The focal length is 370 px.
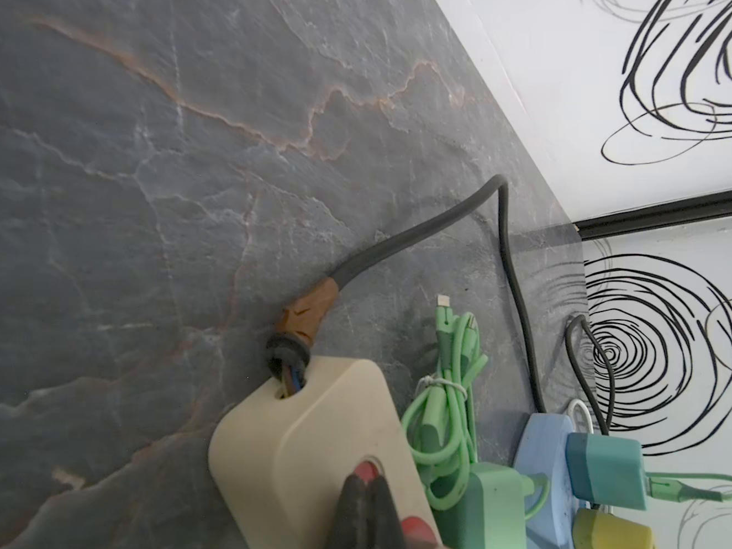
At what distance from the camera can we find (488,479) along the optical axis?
167 millimetres

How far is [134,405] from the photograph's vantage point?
0.086 m

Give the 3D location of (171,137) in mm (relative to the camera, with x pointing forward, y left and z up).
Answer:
(101, 53, 35)

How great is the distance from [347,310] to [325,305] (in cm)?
2.5

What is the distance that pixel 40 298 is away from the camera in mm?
76

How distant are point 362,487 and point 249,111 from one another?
0.111m

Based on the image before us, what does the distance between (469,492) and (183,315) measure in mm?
136

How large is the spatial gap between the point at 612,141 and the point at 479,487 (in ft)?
1.595

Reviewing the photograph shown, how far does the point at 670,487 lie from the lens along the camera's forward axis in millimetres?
248

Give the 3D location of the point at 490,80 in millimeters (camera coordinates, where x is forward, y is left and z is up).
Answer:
(380, -127, 185)

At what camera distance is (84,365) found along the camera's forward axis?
8.0 centimetres

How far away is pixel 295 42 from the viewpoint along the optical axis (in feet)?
0.474

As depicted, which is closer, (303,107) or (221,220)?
(221,220)

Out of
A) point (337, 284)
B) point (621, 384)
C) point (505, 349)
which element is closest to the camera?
point (337, 284)

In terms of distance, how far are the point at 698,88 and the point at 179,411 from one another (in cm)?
54.8

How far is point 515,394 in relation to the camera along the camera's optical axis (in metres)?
0.296

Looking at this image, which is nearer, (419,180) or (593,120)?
(419,180)

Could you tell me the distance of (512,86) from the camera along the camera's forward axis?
39.8 cm

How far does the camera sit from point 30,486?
71 mm

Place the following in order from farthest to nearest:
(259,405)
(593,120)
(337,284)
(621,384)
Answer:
(621,384) → (593,120) → (337,284) → (259,405)

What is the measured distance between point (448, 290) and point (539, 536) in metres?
0.169

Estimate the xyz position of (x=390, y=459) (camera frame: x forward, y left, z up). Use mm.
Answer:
(110, -7, -52)
